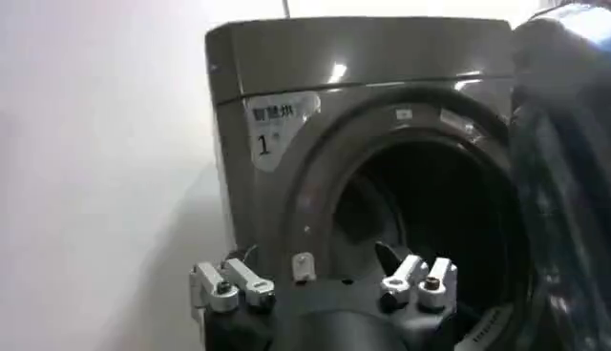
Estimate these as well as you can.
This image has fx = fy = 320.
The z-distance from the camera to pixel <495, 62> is 686 millimetres.
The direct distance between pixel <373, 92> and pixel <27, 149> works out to 1363 millimetres.
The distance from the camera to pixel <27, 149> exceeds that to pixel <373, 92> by 637 millimetres.
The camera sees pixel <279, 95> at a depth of 545 millimetres.
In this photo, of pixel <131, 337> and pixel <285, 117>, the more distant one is pixel <131, 337>.
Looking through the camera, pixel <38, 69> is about 1277 millimetres away.
